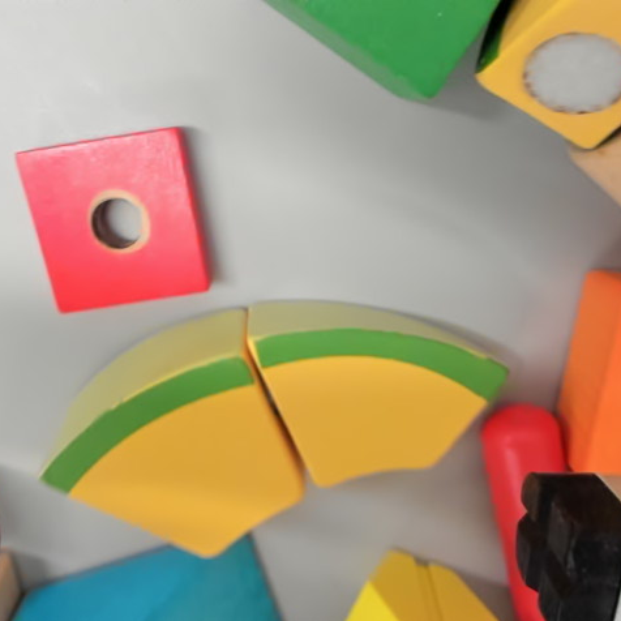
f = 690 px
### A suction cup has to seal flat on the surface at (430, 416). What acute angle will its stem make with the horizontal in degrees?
81

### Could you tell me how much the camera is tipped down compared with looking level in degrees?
73

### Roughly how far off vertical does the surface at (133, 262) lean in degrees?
89

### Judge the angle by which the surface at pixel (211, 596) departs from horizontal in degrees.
49

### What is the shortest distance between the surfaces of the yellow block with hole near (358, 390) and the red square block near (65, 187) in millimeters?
11

